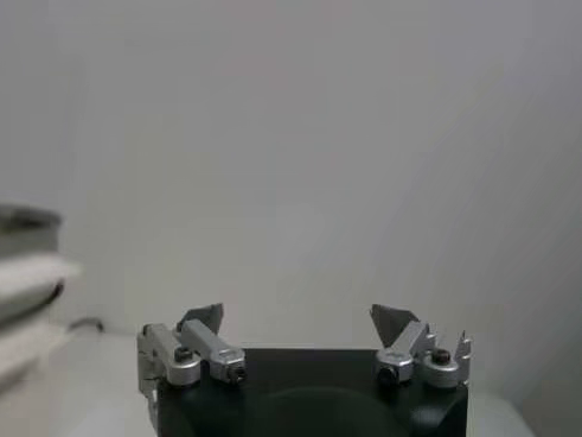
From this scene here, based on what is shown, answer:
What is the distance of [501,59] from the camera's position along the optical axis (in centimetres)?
50.7

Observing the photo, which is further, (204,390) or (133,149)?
(133,149)

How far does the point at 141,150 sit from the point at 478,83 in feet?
1.62

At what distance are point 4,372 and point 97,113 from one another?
17.76 inches

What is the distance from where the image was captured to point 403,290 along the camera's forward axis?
22.07 inches

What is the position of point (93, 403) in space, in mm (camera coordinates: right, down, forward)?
(-237, 220, 453)

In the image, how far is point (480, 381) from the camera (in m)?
0.56

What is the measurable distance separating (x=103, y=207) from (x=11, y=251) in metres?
0.34

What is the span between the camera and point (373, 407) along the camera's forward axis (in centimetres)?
12.8

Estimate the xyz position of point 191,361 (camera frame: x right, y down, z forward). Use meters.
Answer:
(-0.037, 0.053, 0.141)

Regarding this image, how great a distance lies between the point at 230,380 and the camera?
14.0cm

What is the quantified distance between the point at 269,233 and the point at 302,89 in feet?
0.69

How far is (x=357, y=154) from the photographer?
1.799 ft

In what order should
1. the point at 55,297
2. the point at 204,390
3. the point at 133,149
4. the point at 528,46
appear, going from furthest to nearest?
the point at 133,149, the point at 528,46, the point at 55,297, the point at 204,390

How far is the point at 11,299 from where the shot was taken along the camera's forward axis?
300 mm

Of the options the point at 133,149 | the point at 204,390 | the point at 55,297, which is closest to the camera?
the point at 204,390

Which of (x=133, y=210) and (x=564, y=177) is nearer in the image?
(x=564, y=177)

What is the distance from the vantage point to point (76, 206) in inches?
24.74

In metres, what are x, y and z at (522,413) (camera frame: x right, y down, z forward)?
(0.331, 0.279, 0.558)

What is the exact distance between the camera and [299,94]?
0.55 m

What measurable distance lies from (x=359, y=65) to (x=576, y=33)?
268 millimetres

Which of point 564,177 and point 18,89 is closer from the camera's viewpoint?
point 564,177

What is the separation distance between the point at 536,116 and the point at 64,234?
2.383 feet
